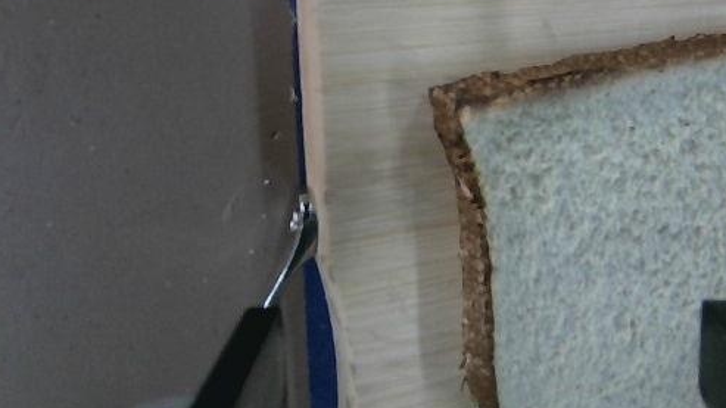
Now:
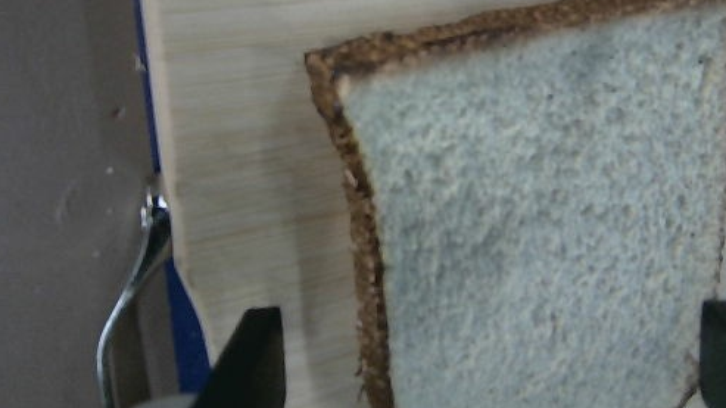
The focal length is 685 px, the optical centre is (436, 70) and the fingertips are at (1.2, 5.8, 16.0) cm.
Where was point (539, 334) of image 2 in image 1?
[620, 338]
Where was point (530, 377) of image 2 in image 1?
[612, 377]
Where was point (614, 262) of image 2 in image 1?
[687, 278]
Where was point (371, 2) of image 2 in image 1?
[483, 46]
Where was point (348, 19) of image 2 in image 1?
[464, 61]
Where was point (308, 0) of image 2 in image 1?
[433, 45]
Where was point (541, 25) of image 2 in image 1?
[625, 67]
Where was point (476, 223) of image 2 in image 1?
[568, 235]
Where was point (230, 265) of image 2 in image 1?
[363, 264]
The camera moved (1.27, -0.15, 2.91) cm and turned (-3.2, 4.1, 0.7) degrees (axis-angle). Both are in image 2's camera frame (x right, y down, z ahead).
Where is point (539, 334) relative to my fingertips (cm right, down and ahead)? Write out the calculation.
In image 1: (620, 338)
Lens distortion: small
With the camera's turn undone = (620, 338) rotated by (3.2, -4.1, -0.7) degrees = (568, 289)
Disparity in y = 289 - 334 = -45 px
Pixels from centre = 289 - 70 = 219 px
Depth = (focal length × move down - pixels from centre × move ahead) / disparity = (685 × (-0.15) - 219 × 2.91) / (-45) = (-102.75 - 637.29) / (-45) = -740.04 / (-45) = 16.4 cm
Right of the camera = (x - centre x) × depth / focal length = (539 - 436) × 16.4 / 685 = 2.5 cm
Down from the camera = (y - centre y) × depth / focal length = (334 - 70) × 16.4 / 685 = 6.3 cm
Offset = (right, down, depth) - fingertips = (2.5, 6.3, 16.4) - (1.2, 5.8, 16.0) = (1.3, 0.5, 0.4) cm
Between the fingers? yes
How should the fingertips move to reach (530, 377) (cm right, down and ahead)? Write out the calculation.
In image 1: (612, 377)
Lens distortion: small
With the camera's turn undone = (612, 377) rotated by (3.2, -4.1, -0.7) degrees = (561, 326)
Disparity in y = 326 - 377 = -51 px
Pixels from centre = 326 - 70 = 256 px
Depth = (focal length × move down - pixels from centre × move ahead) / disparity = (685 × (-0.15) - 256 × 2.91) / (-51) = (-102.75 - 744.96) / (-51) = -847.71 / (-51) = 16.6 cm
Right of the camera = (x - centre x) × depth / focal length = (530 - 436) × 16.6 / 685 = 2.3 cm
Down from the camera = (y - centre y) × depth / focal length = (377 - 70) × 16.6 / 685 = 7.4 cm
Offset = (right, down, depth) - fingertips = (2.3, 7.4, 16.6) - (1.2, 5.8, 16.0) = (1.1, 1.6, 0.6) cm
Between the fingers? maybe
